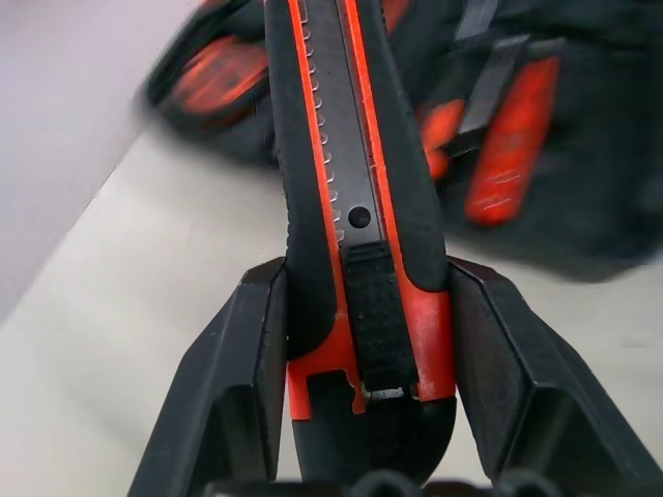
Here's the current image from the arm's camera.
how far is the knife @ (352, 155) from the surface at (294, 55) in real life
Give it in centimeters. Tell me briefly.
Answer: Around 3.2 cm.
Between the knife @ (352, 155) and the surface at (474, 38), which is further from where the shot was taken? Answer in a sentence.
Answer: The surface at (474, 38) is the more distant one.
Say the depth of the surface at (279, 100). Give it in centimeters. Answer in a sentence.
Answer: That's 10.3 cm.
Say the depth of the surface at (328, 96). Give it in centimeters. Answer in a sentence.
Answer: Its depth is about 10.0 cm.
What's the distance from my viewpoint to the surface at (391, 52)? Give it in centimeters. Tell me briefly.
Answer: Close to 10.3 cm.
